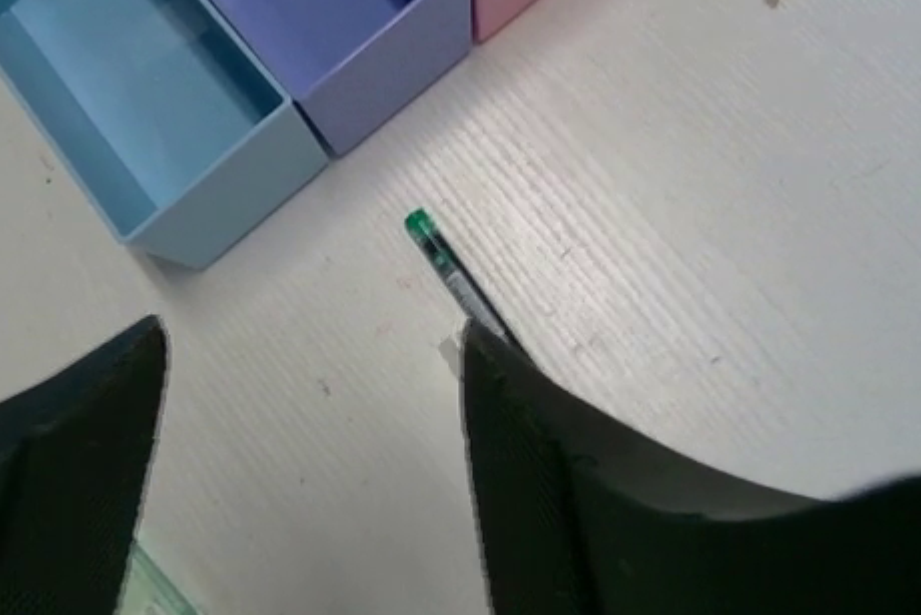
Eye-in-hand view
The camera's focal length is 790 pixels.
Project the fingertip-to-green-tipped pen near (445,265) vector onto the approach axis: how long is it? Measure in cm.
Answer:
10.5 cm
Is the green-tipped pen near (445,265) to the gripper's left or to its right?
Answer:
right
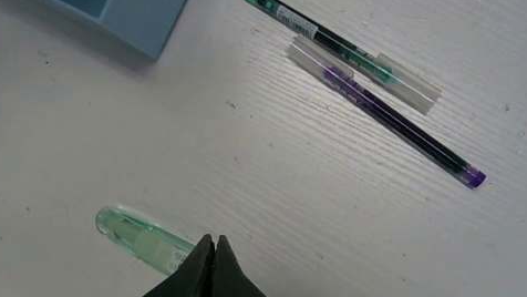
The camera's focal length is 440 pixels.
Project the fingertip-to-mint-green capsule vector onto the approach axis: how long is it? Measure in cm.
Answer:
8.3 cm
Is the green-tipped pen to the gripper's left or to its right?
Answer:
right
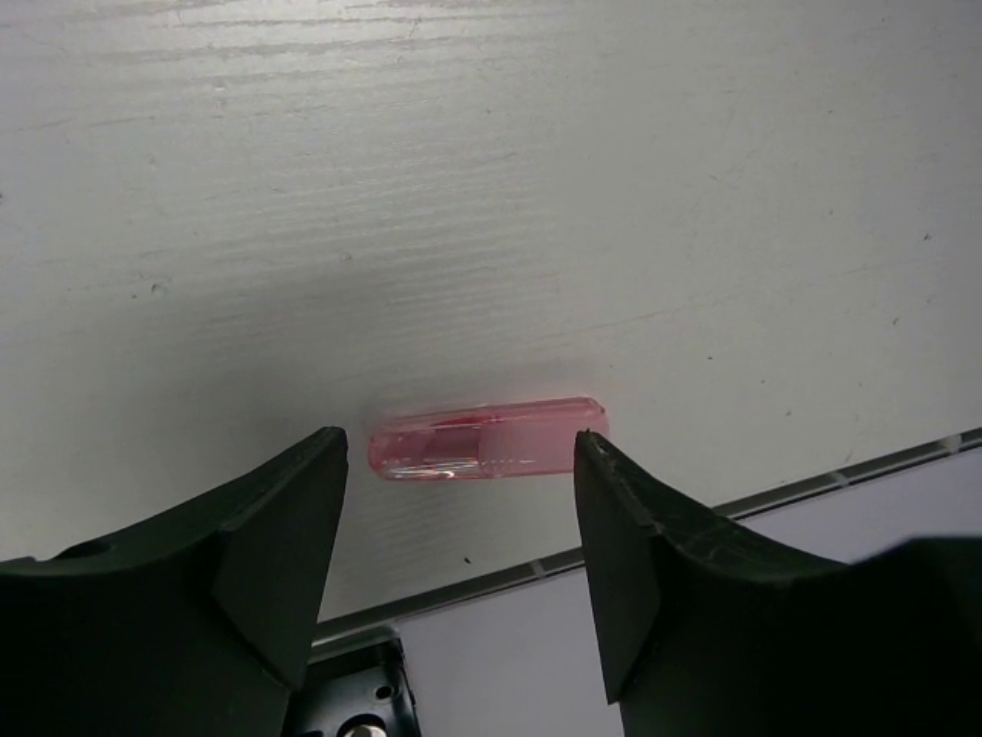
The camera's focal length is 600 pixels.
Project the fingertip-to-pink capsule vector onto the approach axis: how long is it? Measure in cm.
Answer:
3.1 cm
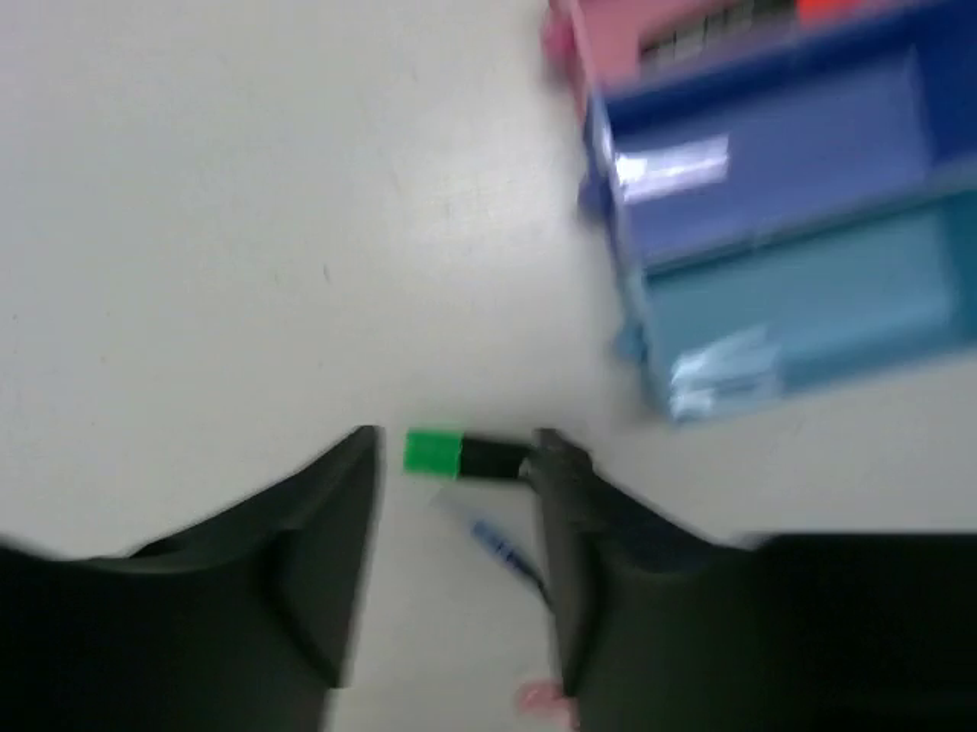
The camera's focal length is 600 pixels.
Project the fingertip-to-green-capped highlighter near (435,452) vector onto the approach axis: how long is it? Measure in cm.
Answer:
9.7 cm
